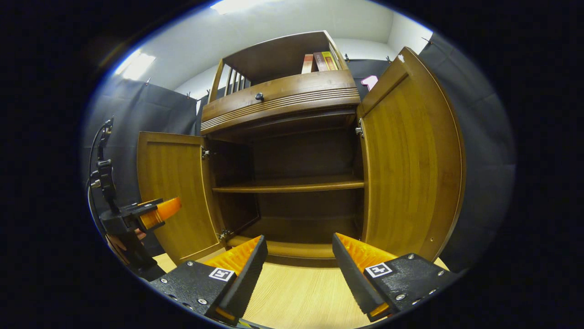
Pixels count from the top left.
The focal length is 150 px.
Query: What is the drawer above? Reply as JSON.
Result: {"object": "drawer", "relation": "above", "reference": "open cabinet compartment"}
Query: Which one is farther, camera-wise: the point at 254,225 or the dark knob @ 259,96? Format: JSON
Result: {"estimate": "point at 254,225"}
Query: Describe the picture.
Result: A wide-angle wrist view shows a brown wooden cabinet with both doors open and its shelves empty, with black and orange gripper fingers in front and another gripper at the left.
Query: Is the brown wooden shoe cabinet @ 282,98 less than 35 in away from where the picture was taken? Format: JSON
Result: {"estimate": true}
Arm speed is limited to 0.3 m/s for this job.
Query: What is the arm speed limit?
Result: 0.3 m/s
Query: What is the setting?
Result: It is an indoor space with a light wooden floor and dark curtain-like partitions.
